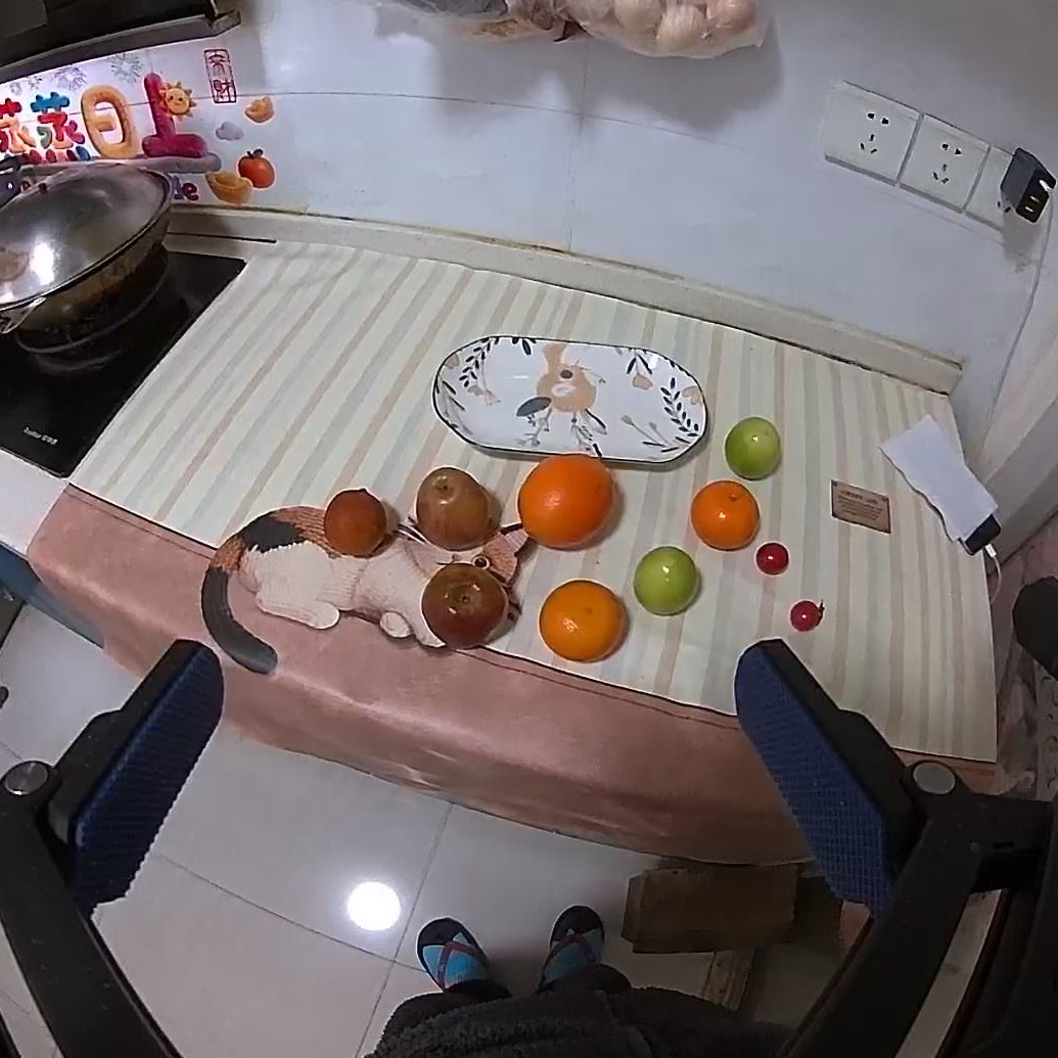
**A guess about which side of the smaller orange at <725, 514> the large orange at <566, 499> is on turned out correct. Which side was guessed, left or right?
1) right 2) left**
2

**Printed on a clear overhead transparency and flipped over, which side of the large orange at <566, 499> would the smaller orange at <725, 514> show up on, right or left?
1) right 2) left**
2

